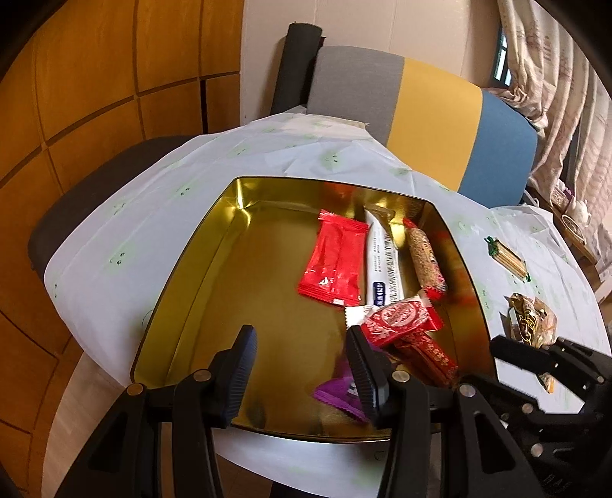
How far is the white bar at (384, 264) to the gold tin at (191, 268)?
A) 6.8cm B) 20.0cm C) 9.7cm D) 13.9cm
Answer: B
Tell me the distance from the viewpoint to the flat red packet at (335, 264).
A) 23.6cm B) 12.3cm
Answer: A
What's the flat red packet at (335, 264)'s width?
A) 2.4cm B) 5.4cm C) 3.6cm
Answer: B
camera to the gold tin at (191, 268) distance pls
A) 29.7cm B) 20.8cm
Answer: B
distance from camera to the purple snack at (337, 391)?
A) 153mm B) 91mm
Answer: A
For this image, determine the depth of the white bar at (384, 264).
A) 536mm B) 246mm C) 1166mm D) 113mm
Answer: B
